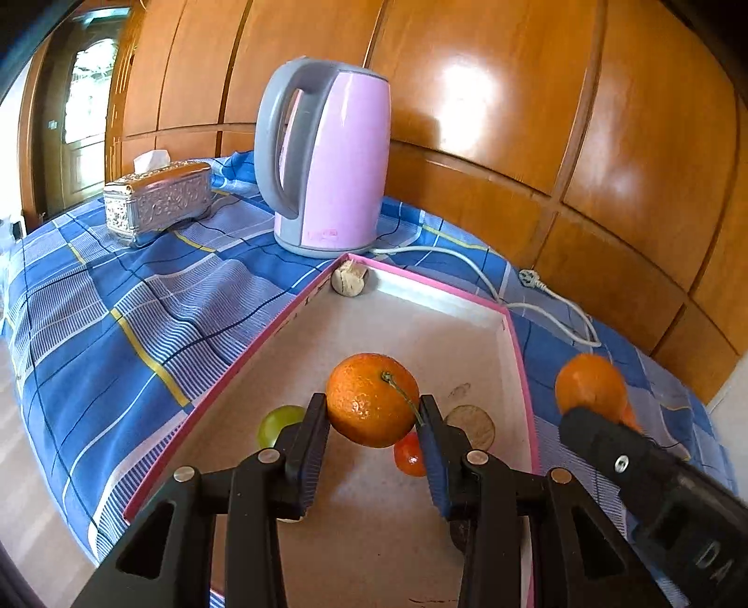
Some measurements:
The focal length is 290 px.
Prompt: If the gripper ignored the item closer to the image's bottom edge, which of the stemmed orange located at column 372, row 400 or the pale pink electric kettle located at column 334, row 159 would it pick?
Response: the pale pink electric kettle

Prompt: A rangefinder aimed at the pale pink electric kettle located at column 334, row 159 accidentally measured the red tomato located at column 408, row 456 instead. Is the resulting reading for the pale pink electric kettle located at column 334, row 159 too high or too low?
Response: too low

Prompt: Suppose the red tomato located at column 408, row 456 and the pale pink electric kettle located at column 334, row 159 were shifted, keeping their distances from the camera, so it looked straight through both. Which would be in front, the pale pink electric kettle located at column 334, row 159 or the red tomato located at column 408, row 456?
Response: the red tomato

